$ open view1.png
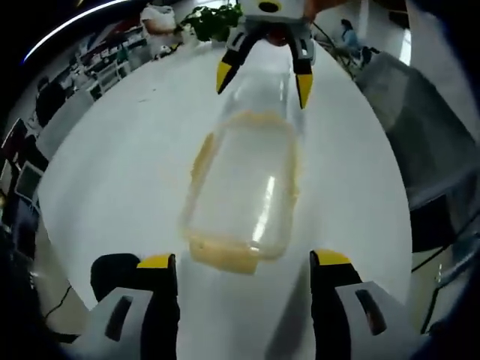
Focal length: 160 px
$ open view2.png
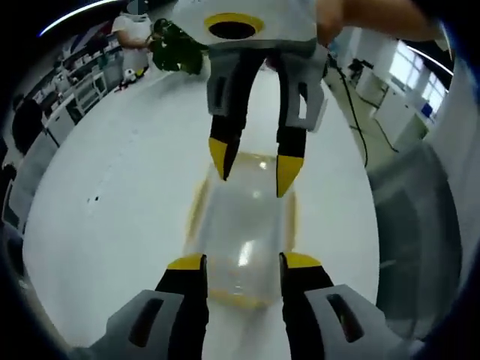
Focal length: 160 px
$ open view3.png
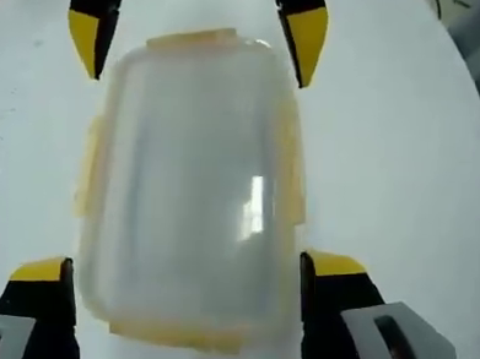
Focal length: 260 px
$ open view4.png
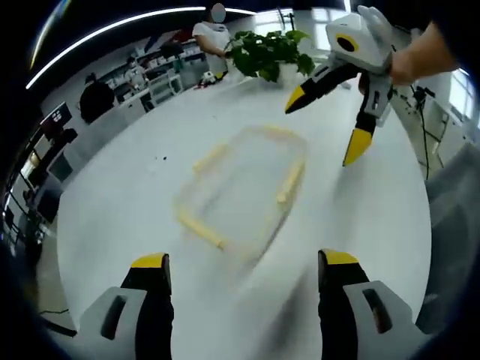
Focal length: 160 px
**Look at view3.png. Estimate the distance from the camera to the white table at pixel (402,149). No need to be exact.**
20 cm

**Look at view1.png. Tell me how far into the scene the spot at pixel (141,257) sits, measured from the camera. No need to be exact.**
14 cm

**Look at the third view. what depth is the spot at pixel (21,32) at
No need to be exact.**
28 cm

